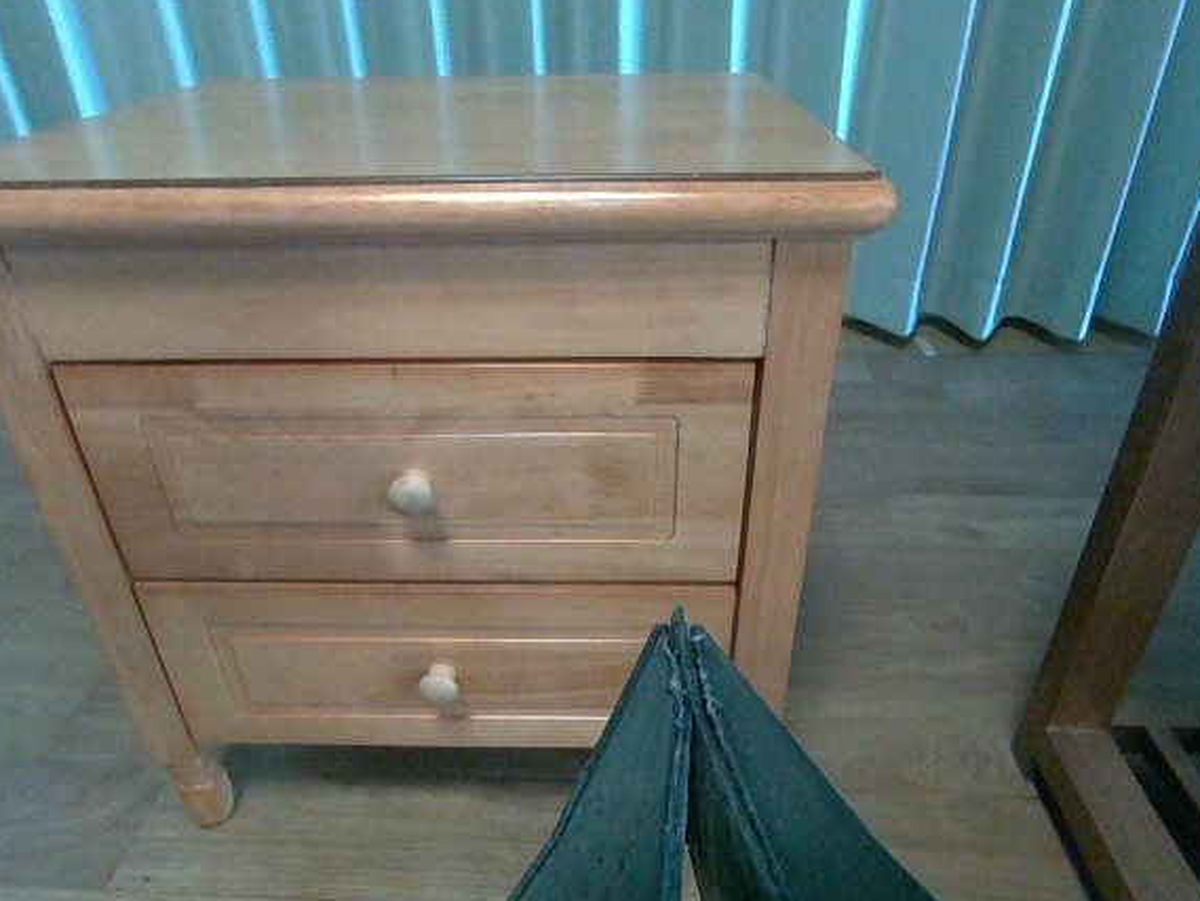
The pale knob near x=441, y=688 or the drawer near x=600, y=469, farther from camera?
The pale knob.
Distance, the drawer near x=600, y=469 to the pale knob near x=441, y=688? (Unit: cm)
About 18.9cm.
Roughly how long would you say the drawer near x=600, y=469 is? (Unit: cm)
About 37.1cm.
